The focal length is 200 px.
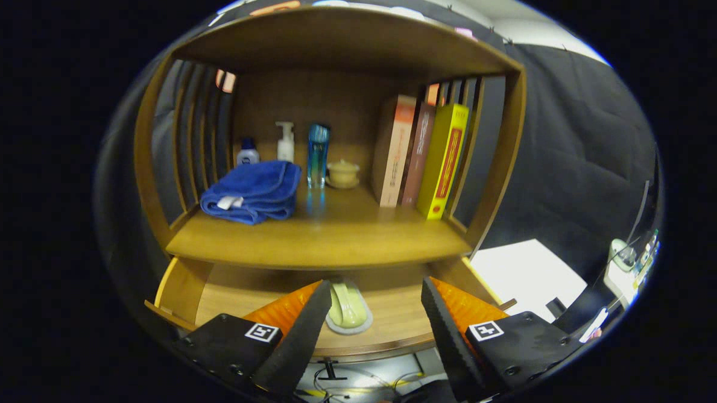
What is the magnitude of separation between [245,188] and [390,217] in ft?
0.960

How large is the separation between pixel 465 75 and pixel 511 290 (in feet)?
1.935

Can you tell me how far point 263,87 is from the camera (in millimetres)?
406

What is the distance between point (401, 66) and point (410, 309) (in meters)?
0.598

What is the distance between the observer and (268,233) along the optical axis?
0.975ft

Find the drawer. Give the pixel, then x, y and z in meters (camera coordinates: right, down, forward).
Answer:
[400, 318], at (0.070, 0.239, 0.287)

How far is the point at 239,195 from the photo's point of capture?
1.013 ft

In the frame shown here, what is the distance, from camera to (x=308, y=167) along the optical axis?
0.505 metres

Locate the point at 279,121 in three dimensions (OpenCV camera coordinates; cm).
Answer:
(-22.0, -25.0, 46.9)

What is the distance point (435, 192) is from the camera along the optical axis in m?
0.379

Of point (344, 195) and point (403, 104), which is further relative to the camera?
point (344, 195)

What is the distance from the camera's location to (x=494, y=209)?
26.3 cm

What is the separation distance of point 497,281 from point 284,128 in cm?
70.1

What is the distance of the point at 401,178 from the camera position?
0.436 meters

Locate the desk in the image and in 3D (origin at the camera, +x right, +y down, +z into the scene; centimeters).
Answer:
(321, 243), at (-5.7, 7.3, 29.3)

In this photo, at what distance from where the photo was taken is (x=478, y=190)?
3.419 feet

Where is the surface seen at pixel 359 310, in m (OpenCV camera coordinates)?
(-0.002, 0.203, 0.275)

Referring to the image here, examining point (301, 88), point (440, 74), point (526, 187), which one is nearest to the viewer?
point (440, 74)

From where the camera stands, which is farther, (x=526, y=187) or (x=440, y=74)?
(x=526, y=187)
